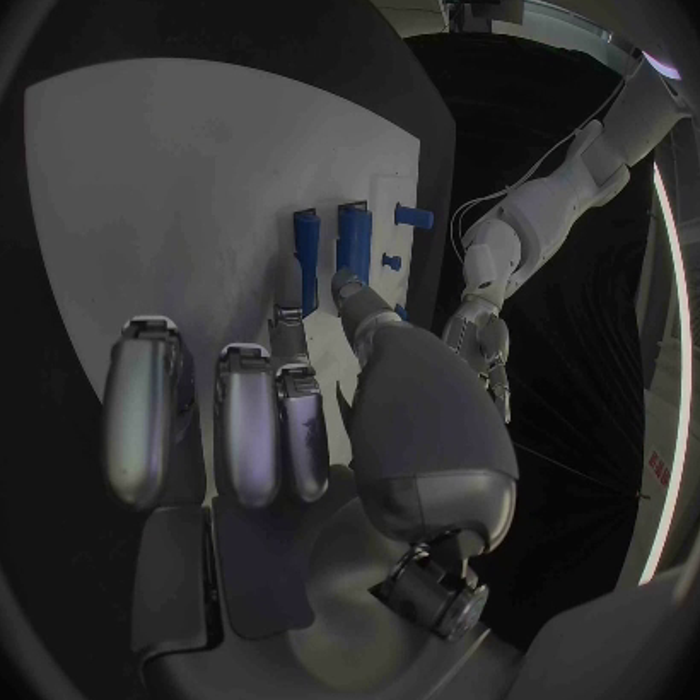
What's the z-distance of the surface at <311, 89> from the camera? 10.9 cm.
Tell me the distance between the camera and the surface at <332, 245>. 14.8 cm.
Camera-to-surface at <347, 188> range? 16.8 cm.
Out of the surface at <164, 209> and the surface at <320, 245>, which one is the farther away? The surface at <320, 245>.
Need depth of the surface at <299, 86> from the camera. 10.1 cm.
